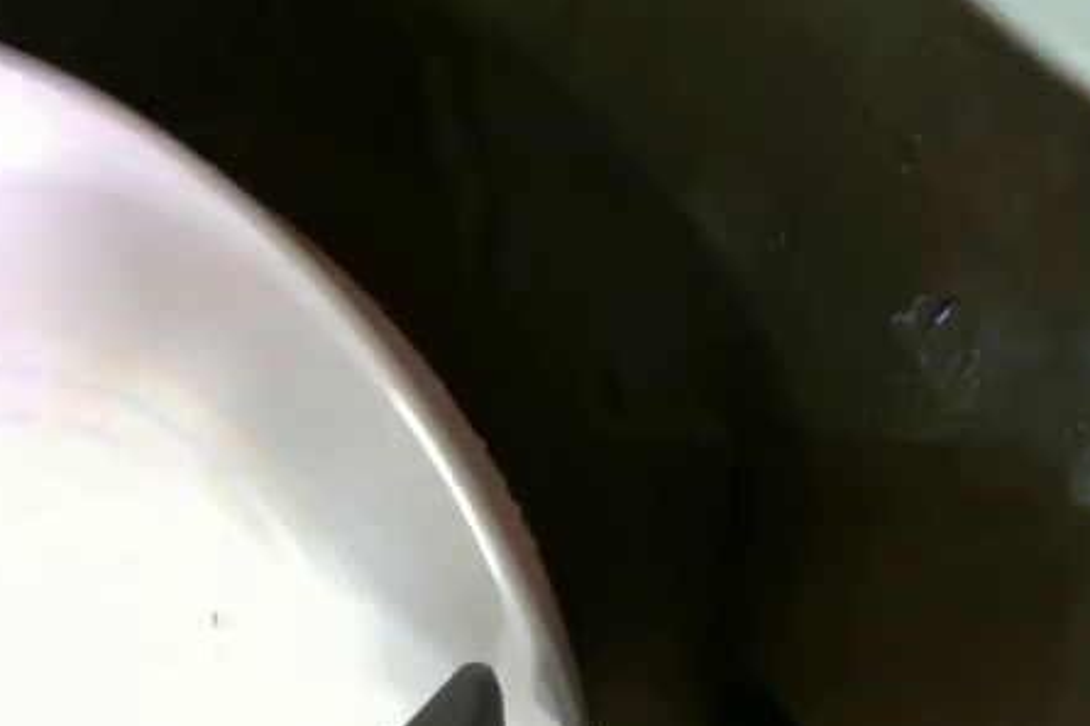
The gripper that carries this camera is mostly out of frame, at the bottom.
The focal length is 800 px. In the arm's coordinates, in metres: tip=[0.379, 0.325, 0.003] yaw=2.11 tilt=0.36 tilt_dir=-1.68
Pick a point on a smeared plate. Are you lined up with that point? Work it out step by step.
Smeared plate: pixel (118, 541)
Going straight down, the gripper lands at: (624, 660)
Offset right in the picture ≈ -0.081 m
Offset up in the picture ≈ 0.009 m
Picture right, in the arm's axes = (cos(yaw), sin(yaw)) = (cos(2.11), sin(2.11)) = (-0.513, 0.858)
Picture up, in the arm's axes = (-sin(yaw), cos(yaw)) = (-0.858, -0.513)
Move = offset right × picture right + offset up × picture up = -0.081 × (-0.513, 0.858) + 0.009 × (-0.858, -0.513) = (0.034, -0.074) m
Target = tip + move = (0.379, 0.325) + (0.034, -0.074) = (0.413, 0.251) m
Distance to move = √(0.034² + (-0.074)²) = 0.081 m
Lined up (within 0.02 m)? 0.081 ≥ 0.02, so no
